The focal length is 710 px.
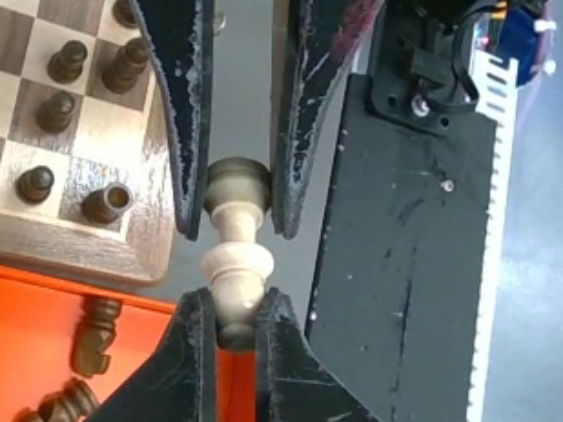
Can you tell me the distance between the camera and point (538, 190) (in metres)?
0.496

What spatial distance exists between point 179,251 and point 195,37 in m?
0.260

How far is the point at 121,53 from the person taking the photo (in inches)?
12.48

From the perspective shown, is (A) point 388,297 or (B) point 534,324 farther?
(B) point 534,324

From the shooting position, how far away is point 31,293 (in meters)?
0.330

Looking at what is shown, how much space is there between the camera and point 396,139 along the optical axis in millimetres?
446

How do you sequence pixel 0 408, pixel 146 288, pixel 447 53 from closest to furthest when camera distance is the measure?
1. pixel 0 408
2. pixel 146 288
3. pixel 447 53

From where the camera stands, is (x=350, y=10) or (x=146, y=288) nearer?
(x=350, y=10)

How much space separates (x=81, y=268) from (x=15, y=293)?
0.115 feet

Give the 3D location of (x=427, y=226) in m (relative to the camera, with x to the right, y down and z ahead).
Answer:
(0.089, 0.010, 0.446)

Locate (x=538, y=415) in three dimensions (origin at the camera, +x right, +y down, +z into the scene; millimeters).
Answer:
(164, 131, 462)

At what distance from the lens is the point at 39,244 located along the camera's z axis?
1.033 ft

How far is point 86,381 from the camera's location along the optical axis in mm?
335

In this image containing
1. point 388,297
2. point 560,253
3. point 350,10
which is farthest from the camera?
point 560,253

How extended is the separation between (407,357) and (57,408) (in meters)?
0.206

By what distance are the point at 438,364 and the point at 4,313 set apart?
252mm

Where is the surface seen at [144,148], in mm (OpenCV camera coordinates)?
(-67, -31, 346)

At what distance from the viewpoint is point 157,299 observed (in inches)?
14.08

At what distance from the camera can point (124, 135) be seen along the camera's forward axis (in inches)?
13.48

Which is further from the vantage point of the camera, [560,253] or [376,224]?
[560,253]

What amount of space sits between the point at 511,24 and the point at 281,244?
0.802 feet

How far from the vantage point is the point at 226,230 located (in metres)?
0.148

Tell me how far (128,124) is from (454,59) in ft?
0.744
